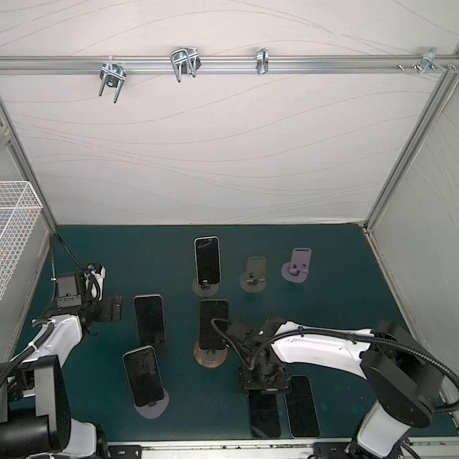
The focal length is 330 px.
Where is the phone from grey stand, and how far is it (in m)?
(298, 396), 0.838 m
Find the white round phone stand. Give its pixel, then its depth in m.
(200, 290), 1.069 m
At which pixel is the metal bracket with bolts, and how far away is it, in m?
(429, 57), 0.787 m
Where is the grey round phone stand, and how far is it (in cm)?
(253, 280), 103.9 cm
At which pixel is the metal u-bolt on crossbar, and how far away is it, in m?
(184, 61), 0.791 m
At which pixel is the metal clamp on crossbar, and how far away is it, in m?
(114, 75), 0.820 m
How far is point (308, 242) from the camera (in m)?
1.226
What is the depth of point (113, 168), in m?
1.088
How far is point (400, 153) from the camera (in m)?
1.057
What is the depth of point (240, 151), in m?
1.033
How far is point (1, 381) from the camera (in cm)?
44.5
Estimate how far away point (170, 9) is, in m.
0.757
